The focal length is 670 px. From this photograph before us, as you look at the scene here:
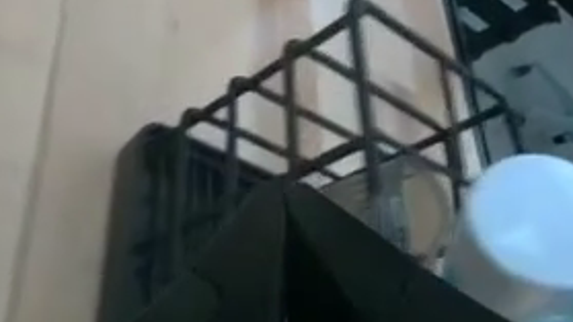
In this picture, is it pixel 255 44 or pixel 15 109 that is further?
pixel 255 44

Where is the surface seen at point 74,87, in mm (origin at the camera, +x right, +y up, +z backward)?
(-72, 25, -220)

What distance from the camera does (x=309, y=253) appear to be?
0.086 m

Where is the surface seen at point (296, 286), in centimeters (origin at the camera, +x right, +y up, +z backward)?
(0.1, -1.7, -9.2)

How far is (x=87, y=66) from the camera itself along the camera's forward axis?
227 mm

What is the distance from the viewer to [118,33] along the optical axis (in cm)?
24.2

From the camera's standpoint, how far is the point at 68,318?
19.0cm

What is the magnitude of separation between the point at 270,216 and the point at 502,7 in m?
0.627

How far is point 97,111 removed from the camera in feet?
0.733

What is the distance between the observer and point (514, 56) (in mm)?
2976

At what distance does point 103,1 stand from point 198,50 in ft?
0.149

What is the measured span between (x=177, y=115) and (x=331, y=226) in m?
0.169

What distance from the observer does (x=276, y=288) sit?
0.072 meters

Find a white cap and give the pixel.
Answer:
[547,226]

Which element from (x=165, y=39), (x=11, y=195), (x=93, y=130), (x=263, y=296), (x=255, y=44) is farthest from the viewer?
(x=255, y=44)

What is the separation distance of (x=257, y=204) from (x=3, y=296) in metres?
0.113

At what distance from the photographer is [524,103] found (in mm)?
2825

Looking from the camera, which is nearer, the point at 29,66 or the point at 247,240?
the point at 247,240
